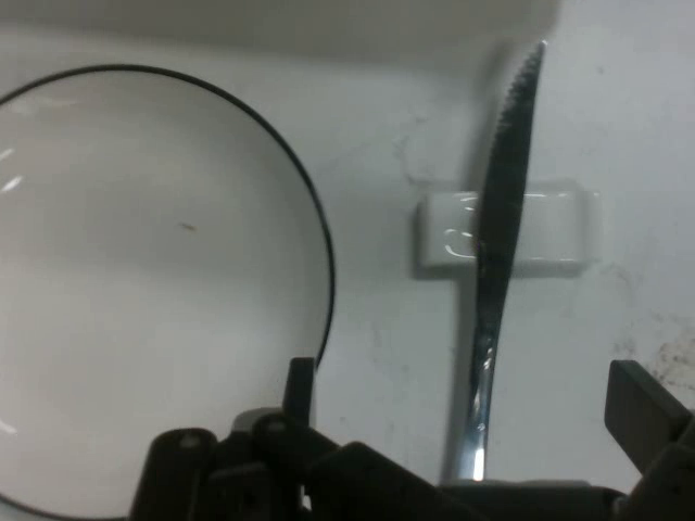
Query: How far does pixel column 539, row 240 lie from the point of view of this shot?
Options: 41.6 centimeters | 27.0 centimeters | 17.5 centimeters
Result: 27.0 centimeters
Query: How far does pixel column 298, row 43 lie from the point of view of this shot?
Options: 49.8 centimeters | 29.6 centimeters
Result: 29.6 centimeters
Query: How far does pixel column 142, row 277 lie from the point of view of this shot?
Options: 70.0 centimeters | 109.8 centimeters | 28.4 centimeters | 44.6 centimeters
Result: 28.4 centimeters
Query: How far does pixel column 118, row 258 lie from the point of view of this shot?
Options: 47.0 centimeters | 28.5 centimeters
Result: 28.5 centimeters
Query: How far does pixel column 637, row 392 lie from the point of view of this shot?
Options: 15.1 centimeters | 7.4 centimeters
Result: 15.1 centimeters
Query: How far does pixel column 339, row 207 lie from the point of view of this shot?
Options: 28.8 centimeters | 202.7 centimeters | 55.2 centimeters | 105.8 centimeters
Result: 28.8 centimeters
